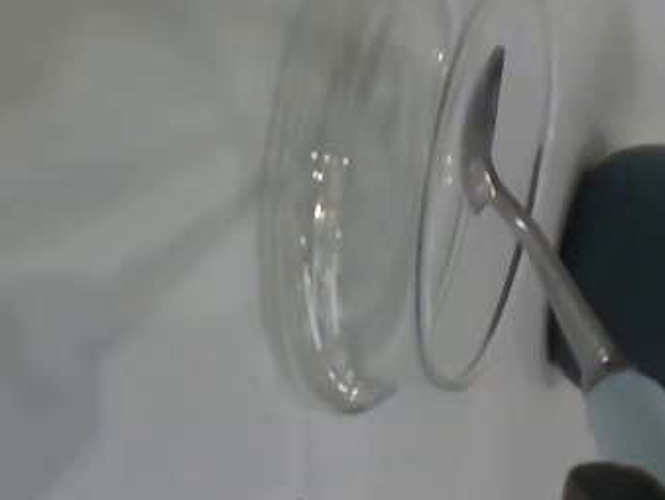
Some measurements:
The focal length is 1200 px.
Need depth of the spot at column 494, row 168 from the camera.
32.9 centimeters, roughly.
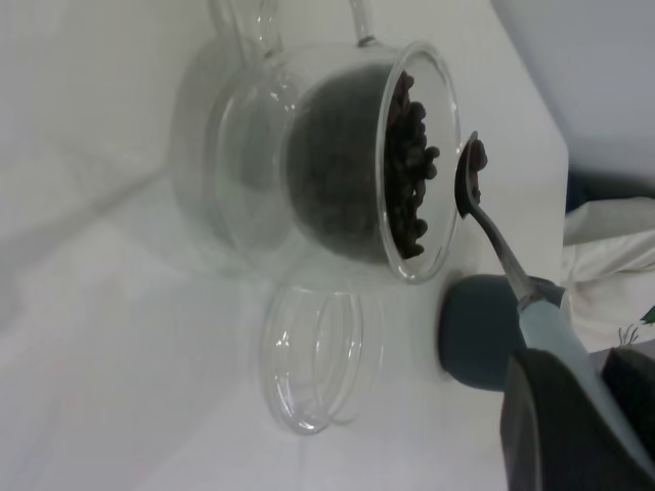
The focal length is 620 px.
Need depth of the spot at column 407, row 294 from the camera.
45.0 centimeters, roughly.
